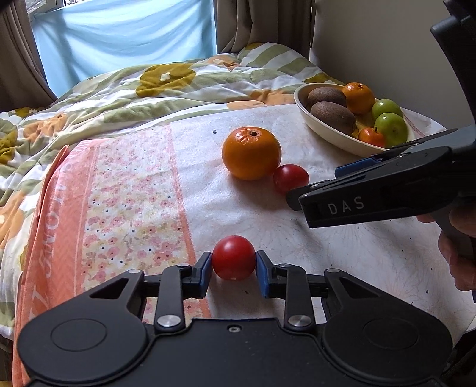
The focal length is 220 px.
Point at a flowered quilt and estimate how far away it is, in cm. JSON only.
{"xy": [111, 104], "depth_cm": 69.3}
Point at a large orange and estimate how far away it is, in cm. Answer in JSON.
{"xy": [250, 151], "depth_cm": 19.1}
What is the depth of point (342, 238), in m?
0.176
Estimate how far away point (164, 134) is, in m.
0.272
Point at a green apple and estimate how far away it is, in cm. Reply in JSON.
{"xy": [389, 124], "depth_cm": 22.1}
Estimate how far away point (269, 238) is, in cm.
17.8
